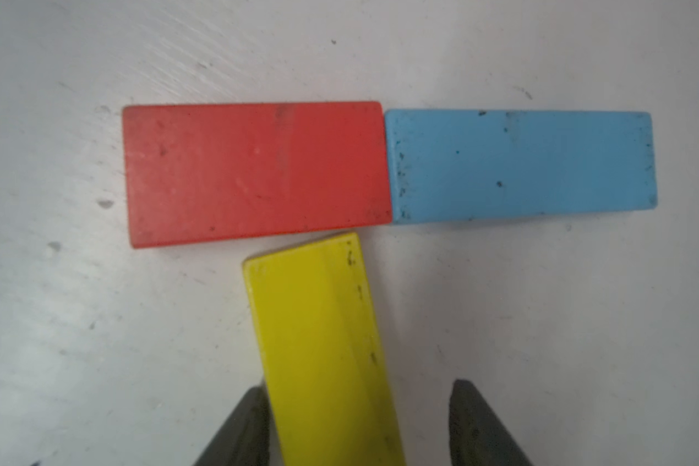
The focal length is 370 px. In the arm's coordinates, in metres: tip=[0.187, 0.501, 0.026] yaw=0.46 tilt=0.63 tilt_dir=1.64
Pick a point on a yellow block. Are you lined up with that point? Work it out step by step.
Yellow block: pixel (320, 339)
Spot straight below the gripper: (349, 408)
Error right in the picture ≈ -0.009 m
Error up in the picture ≈ 0.018 m
Picture right, in the arm's axes = (cos(yaw), sin(yaw)) = (cos(0.46), sin(0.46)) = (0.896, 0.444)
Picture up, in the arm's axes = (-sin(yaw), cos(yaw)) = (-0.444, 0.896)
Move = error right · picture right + error up · picture up = -0.009 · (0.896, 0.444) + 0.018 · (-0.444, 0.896) = (-0.016, 0.012) m
New position = tip + move = (0.187, 0.501) + (-0.016, 0.012) = (0.171, 0.513) m
Distance to move = √((-0.016)² + 0.012²) = 0.02000 m
Lined up (within 0.02 m)? 0.02000 ≥ 0.02, so no
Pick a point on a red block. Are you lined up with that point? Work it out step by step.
Red block: pixel (255, 173)
Spot straight below the gripper: (349, 408)
Error right in the picture ≈ -0.025 m
Error up in the picture ≈ 0.055 m
Picture right, in the arm's axes = (cos(yaw), sin(yaw)) = (cos(0.46), sin(0.46)) = (0.896, 0.444)
Picture up, in the arm's axes = (-sin(yaw), cos(yaw)) = (-0.444, 0.896)
Move = error right · picture right + error up · picture up = -0.025 · (0.896, 0.444) + 0.055 · (-0.444, 0.896) = (-0.047, 0.038) m
New position = tip + move = (0.187, 0.501) + (-0.047, 0.038) = (0.140, 0.539) m
Distance to move = √((-0.047)² + 0.038²) = 0.060 m
Lined up (within 0.02 m)? 0.060 ≥ 0.02, so no
